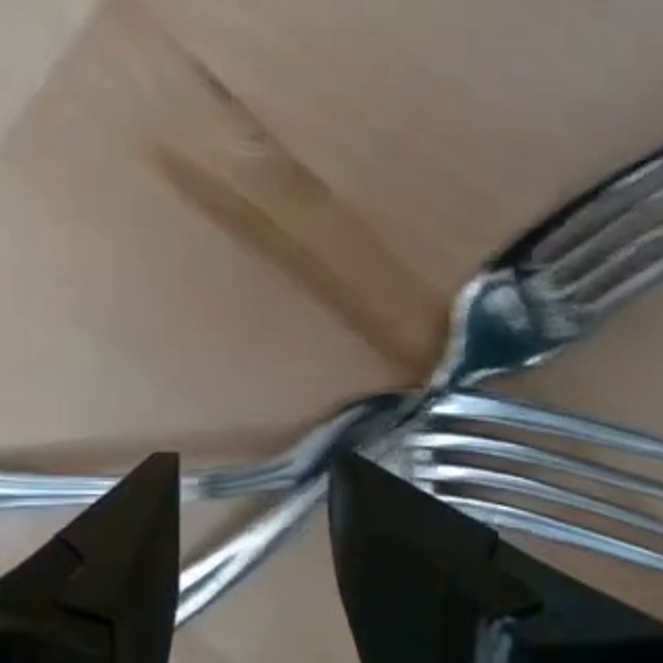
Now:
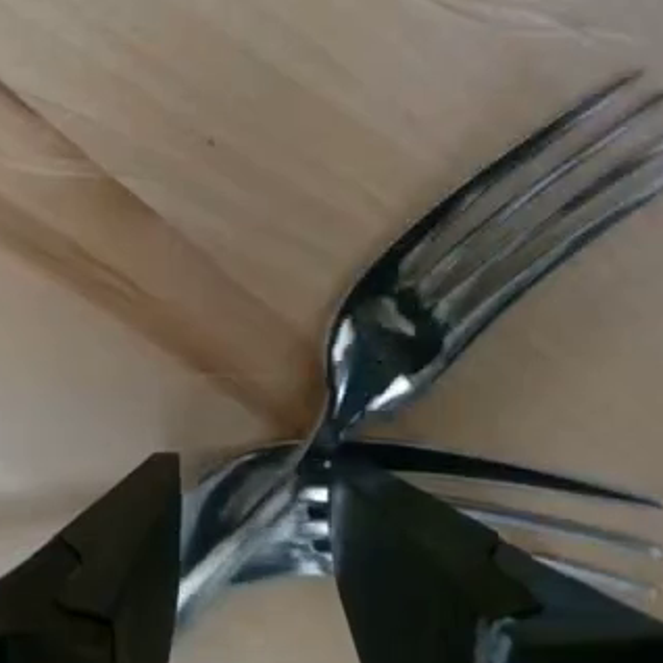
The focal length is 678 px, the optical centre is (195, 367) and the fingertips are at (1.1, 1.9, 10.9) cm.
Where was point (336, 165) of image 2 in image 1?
[491, 158]
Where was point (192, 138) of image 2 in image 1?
[370, 129]
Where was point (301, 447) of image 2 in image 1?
[415, 395]
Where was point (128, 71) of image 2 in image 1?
[319, 73]
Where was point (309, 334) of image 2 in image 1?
[446, 299]
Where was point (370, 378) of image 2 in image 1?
[490, 343]
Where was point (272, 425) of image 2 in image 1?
[400, 374]
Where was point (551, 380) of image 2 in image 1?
out of view
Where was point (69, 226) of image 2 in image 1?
[257, 196]
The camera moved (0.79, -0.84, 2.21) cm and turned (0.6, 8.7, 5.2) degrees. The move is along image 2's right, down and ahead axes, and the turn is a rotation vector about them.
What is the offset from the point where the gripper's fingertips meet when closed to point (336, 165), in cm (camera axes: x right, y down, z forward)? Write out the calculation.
Same point in image 1: (491, 158)
Lens distortion: small, but there's too little parallax to triangulate reliably
Estimated depth ≈ 9.3 cm
Right of the camera = (x - centre x) * depth / focal length = (336 - 195) * 9.3 / 678 = 1.9 cm
Down from the camera = (y - centre y) * depth / focal length = (165 - 367) * 9.3 / 678 = -2.8 cm
From the fingertips = (right, down, depth) - fingertips = (1.9, -2.8, 9.3) - (1.1, 1.9, 10.9) = (0.8, -4.7, -1.6) cm
Would closing now pinch that exact spot? no
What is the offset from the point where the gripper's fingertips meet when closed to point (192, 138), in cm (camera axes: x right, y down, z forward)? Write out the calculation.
Same point in image 1: (370, 129)
Lens distortion: small
With the camera's turn undone = (370, 129) rotated by (-0.6, -8.7, -5.2) degrees = (242, 133)
Parallax in x = 242 - 192 = 50 px
Pixels from centre = 242 - 195 = 47 px
Depth = (focal length * move right - pixels from centre * move ahead) / parallax = (678 * 0.79 - 47 * 2.21) / 50 = (535.62 - 103.87) / 50 = 431.75 / 50 = 8.6 cm
Right of the camera = (x - centre x) * depth / focal length = (192 - 195) * 8.6 / 678 = 0.0 cm
Down from the camera = (y - centre y) * depth / focal length = (138 - 367) * 8.6 / 678 = -2.9 cm
From the fingertips = (right, down, depth) - fingertips = (0.0, -2.9, 8.6) - (1.1, 1.9, 10.9) = (-1.1, -4.8, -2.3) cm
Would closing now pinch that exact spot? no
